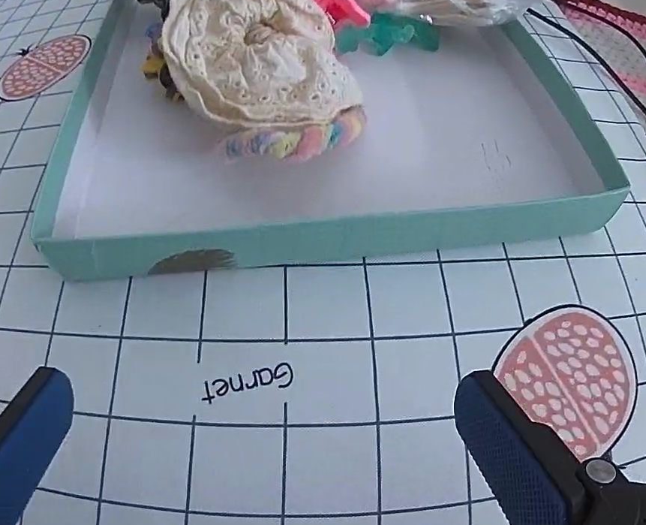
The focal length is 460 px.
[request] Please report the distance between the lens and the shallow teal tray at x=327, y=229. In mm, please. Tell me briefly.
[reply] Around 151 mm.
[request] Range to pixel x=592, y=161? In mm, please. Tell me briefly.
[reply] The depth is 179 mm.
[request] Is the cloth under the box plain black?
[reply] No, it is white with dark grid lines and fruit drawings.
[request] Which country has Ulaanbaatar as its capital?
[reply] Mongolia
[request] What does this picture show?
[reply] A shallow box with a pale green rim holds a cream lacy fabric item and other colorful small things on a white grid-patterned cloth, with two blue and black gripper fingers in front.
[request] Would you say pixel x=590, y=369 sits under 300 mm away from the camera? Answer yes or no.
[reply] Yes.
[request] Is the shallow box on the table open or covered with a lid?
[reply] The box is open, with no lid over it.
